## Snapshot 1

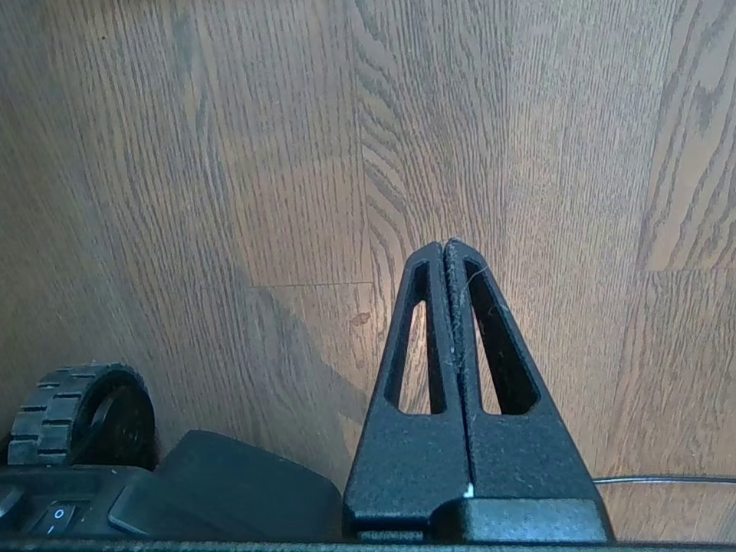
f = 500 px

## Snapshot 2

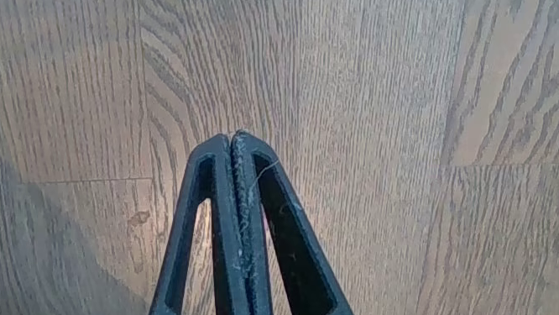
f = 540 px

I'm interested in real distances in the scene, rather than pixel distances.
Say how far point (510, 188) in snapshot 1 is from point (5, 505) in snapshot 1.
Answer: 44.0 cm
